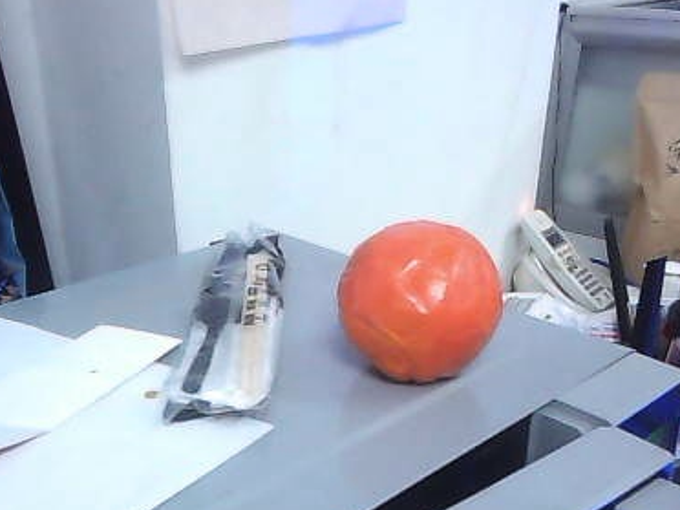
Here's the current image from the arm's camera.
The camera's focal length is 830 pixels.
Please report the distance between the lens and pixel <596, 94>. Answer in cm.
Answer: roughly 124 centimeters
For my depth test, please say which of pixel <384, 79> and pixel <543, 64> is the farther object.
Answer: pixel <543, 64>
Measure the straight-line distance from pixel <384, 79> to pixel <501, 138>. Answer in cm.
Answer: roughly 24 centimeters
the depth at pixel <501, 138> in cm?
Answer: roughly 104 centimeters
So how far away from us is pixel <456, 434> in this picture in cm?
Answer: roughly 35 centimeters
